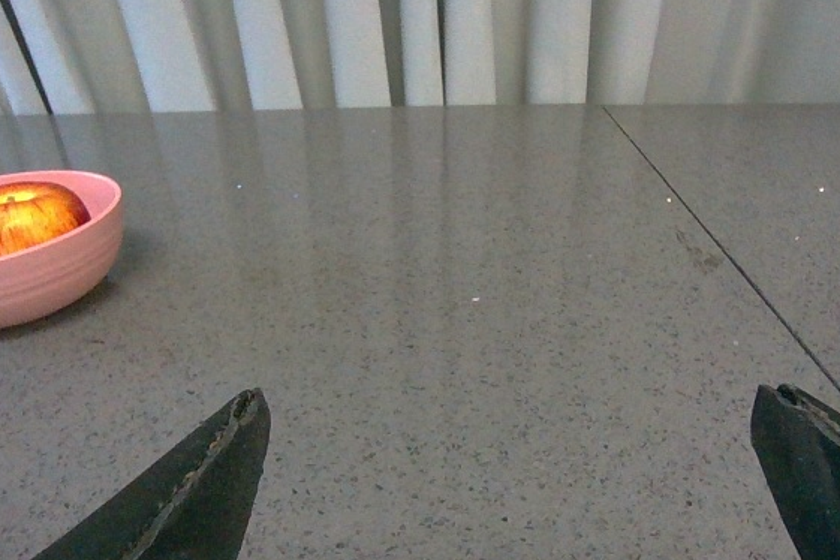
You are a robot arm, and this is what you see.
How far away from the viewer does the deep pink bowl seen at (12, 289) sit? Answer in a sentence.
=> The estimated depth of the deep pink bowl seen at (12, 289) from the camera is 28.7 cm.
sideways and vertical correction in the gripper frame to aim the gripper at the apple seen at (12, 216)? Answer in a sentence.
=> Aligning the claw with the apple seen at (12, 216) in the gripper's frame takes 23.8 cm to the left and 6.4 cm down.
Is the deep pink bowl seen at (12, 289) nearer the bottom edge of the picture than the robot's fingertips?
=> No.
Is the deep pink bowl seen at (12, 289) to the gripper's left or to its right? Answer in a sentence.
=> Compared with the jaws, the deep pink bowl seen at (12, 289) is off to the left.
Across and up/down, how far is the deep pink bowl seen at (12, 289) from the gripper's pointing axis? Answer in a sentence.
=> To center the deep pink bowl seen at (12, 289) on the tool axis, the gripper moves 21.8 cm to the left and 8.3 cm down.
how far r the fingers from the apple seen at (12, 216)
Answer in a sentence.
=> The separation between the fingertips and the apple seen at (12, 216) measures 32.3 cm.
